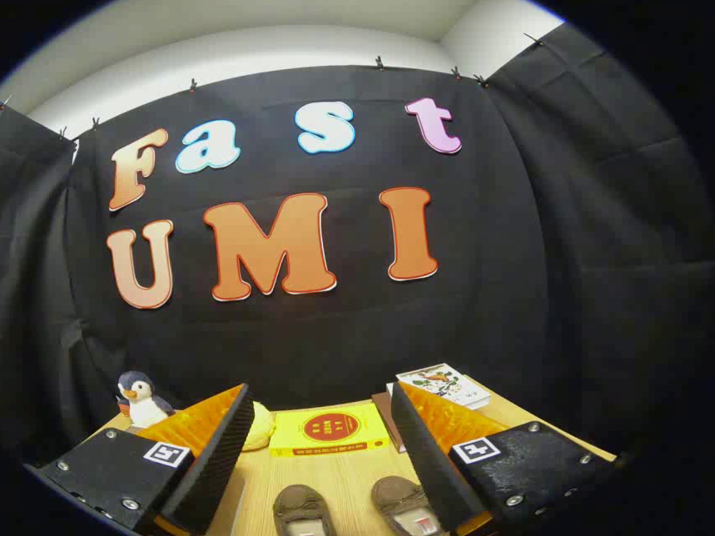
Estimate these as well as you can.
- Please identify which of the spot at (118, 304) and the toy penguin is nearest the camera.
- The toy penguin.
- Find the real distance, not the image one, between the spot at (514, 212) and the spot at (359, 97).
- Around 72.2 cm.
